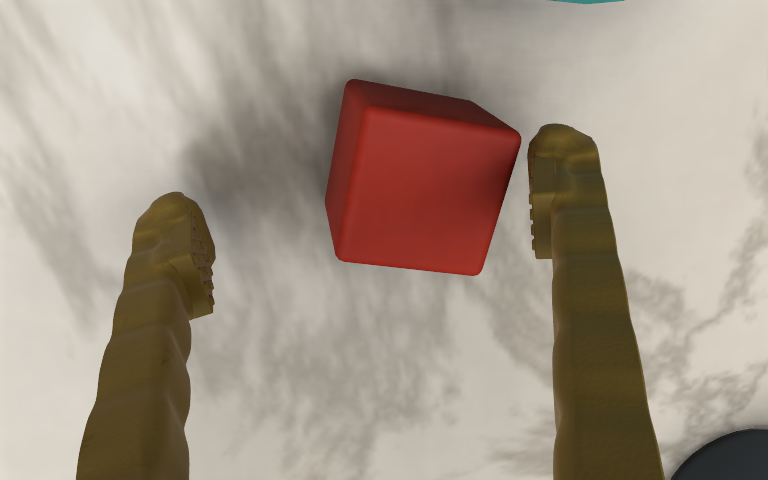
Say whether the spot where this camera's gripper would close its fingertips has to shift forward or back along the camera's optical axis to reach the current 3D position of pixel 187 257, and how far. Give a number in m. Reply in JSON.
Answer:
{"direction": "back", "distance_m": 0.036}

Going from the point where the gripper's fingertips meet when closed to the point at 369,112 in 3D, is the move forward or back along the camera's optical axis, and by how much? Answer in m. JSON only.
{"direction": "back", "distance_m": 0.026}

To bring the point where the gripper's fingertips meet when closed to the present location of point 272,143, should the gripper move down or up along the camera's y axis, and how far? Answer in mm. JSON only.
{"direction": "up", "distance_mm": 19}

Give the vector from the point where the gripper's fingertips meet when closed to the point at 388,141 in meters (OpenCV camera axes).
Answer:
(0.007, -0.013, -0.023)

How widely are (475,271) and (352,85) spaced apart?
0.069 meters

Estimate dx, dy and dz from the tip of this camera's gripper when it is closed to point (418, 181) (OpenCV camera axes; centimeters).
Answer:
(1.5, -0.3, -1.6)

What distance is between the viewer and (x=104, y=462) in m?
0.082

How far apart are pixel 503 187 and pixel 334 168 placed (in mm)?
56

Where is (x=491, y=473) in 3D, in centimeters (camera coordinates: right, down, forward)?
(5.2, 11.4, 27.7)

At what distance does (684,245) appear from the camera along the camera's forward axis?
9.40 inches

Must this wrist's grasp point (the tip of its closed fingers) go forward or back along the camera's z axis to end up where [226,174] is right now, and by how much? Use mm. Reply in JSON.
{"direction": "forward", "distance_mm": 21}

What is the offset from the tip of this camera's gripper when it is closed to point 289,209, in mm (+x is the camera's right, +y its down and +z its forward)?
(-28, 3, 30)

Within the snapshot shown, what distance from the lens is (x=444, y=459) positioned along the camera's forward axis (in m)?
0.268

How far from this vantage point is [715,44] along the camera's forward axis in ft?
0.667

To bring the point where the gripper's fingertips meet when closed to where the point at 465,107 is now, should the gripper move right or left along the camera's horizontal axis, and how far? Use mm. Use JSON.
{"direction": "right", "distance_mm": 31}

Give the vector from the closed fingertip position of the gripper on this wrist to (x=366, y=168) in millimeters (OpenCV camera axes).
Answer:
(1, -6, -20)

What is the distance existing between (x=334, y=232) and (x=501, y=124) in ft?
0.189

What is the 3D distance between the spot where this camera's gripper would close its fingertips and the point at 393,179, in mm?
20

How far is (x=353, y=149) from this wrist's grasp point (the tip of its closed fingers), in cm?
2.2

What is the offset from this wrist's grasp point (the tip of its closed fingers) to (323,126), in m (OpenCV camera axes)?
(-0.015, -0.025, 0.019)
